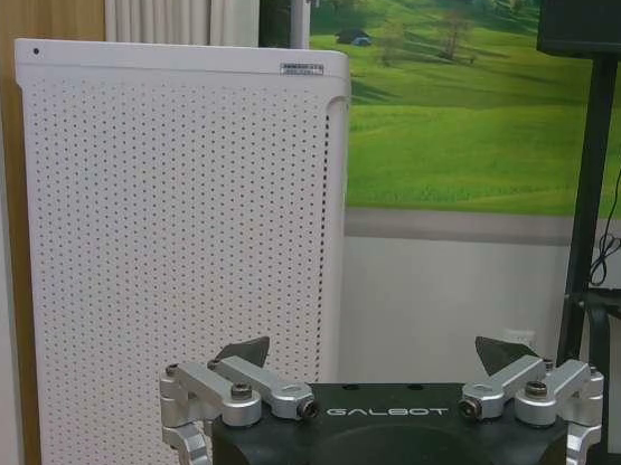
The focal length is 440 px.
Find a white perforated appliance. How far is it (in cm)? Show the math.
Pixel: (182, 261)
Opposite edges: (31, 272), (341, 272)
Apparent size = 341 - 31 = 310 px
Real size ≈ 55.7 cm
Depth = focal length * real size / apparent size = 440 * 55.7 / 310 = 79.1 cm
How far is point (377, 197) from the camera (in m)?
1.265
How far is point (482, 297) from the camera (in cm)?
129.4
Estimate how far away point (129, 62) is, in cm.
72.1
